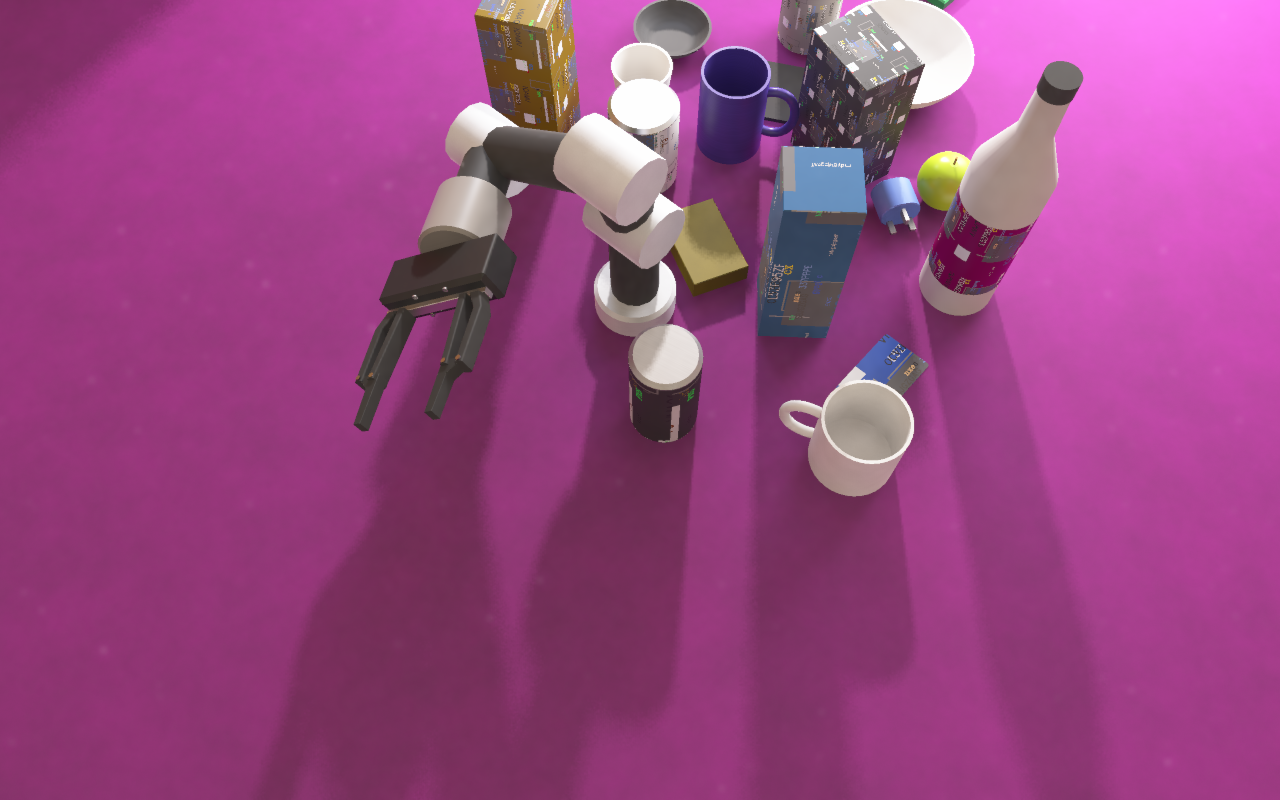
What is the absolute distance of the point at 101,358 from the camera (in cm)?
101.4

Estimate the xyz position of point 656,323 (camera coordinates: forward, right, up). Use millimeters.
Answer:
(1007, 17, 77)

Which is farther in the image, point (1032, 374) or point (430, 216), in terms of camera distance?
point (1032, 374)

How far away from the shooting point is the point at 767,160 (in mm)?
1121

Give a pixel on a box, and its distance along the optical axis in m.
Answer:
(530, 61), 0.984 m

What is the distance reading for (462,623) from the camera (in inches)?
35.23

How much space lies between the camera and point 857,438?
38.09 inches

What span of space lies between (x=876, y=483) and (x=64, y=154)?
3.150 ft

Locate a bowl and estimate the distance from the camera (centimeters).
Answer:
[673,26], 120.5 centimeters

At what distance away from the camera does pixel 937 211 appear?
108.9 centimetres

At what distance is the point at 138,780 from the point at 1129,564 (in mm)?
888

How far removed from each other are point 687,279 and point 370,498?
38.6cm

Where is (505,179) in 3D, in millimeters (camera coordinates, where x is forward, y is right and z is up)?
(933, -126, 206)

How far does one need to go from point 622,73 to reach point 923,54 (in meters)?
0.36

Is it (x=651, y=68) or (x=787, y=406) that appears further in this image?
(x=651, y=68)

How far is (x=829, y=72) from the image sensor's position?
3.247 ft

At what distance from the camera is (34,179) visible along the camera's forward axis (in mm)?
1114

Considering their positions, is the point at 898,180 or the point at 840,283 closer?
the point at 840,283

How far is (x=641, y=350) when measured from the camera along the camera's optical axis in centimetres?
87.7
